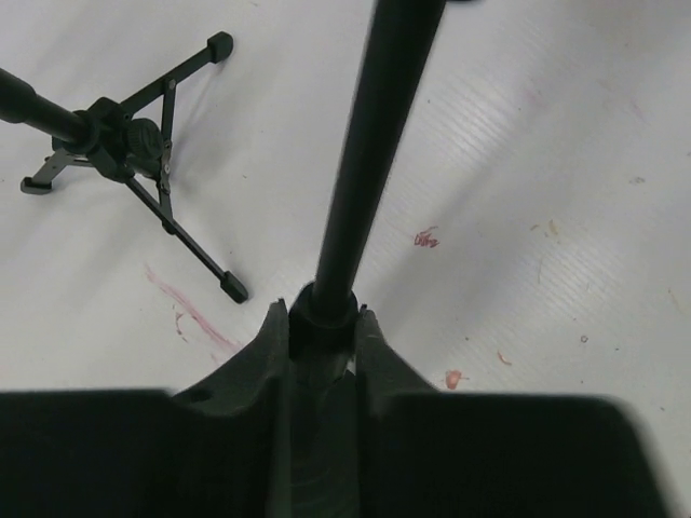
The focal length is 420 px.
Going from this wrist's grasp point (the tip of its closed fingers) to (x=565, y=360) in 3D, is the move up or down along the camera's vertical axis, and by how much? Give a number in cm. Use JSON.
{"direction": "down", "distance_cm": 4.3}

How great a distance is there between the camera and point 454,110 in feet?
0.929

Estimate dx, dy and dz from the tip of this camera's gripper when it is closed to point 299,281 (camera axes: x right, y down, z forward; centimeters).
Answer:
(-2.7, -0.7, 13.9)

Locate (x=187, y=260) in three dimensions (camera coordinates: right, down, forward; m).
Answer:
(-0.113, -0.003, 0.296)

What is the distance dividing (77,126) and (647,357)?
1.151 feet

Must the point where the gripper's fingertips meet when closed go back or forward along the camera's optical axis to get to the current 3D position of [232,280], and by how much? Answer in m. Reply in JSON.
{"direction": "forward", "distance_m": 0.131}

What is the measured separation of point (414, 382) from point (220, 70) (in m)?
0.290

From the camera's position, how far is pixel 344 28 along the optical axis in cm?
29.3

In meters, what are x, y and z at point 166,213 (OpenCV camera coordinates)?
(-0.109, -0.031, 0.252)

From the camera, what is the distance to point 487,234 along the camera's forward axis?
0.910 feet

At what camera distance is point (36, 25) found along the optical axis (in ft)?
1.033

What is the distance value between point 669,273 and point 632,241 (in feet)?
0.100

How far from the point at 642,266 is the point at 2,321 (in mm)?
446

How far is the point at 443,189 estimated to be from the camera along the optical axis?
281 millimetres

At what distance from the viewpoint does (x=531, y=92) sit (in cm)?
27.9

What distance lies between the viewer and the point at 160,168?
27.7 cm

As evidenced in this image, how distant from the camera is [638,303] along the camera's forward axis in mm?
266

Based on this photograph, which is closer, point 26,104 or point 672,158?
point 26,104

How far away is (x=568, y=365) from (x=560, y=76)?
19.0cm

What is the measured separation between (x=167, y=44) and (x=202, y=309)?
19.4 centimetres

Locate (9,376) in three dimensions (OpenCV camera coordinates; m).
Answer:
(-0.247, 0.082, 0.305)

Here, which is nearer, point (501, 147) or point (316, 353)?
point (316, 353)

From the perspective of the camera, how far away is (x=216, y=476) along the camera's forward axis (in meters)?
0.058

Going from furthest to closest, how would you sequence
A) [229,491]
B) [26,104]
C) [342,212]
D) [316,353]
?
[26,104] → [316,353] → [342,212] → [229,491]

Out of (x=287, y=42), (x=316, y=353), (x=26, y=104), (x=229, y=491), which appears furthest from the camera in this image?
(x=287, y=42)

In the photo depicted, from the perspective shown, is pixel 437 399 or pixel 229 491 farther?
pixel 229 491

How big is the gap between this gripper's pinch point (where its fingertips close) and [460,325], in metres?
0.152
